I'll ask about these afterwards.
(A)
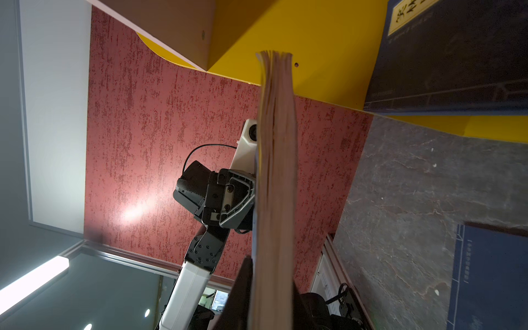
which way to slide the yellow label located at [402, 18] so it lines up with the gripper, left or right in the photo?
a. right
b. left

b.

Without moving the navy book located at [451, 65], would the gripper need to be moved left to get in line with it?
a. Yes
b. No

b.

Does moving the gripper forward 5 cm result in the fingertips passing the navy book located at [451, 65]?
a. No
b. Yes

a.

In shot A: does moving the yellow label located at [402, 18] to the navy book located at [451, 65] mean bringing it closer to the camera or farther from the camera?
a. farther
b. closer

b.

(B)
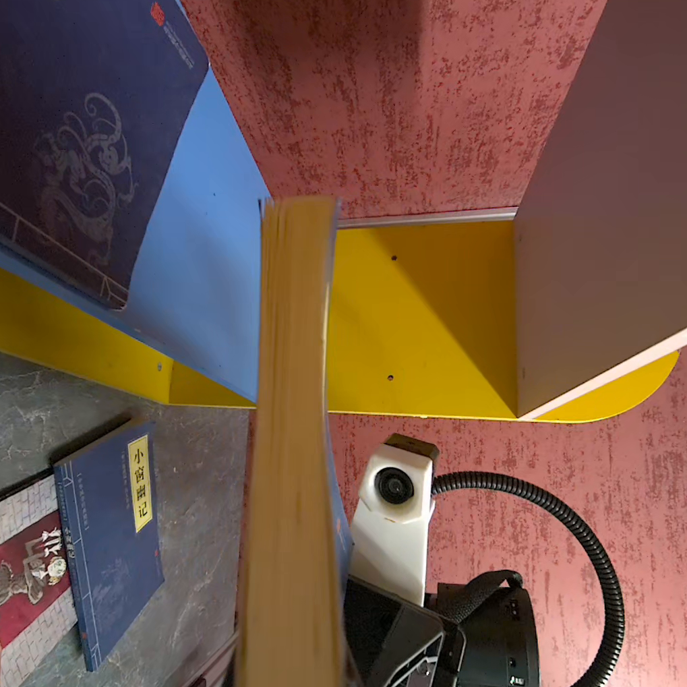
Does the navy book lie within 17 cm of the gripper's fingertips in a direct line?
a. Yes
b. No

b.

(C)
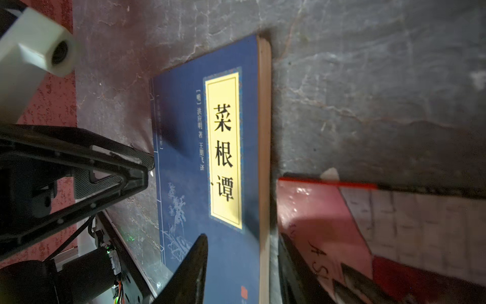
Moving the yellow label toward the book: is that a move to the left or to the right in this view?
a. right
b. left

a.

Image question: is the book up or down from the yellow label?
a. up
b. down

b.

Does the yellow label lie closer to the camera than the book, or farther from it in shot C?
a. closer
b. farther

b.

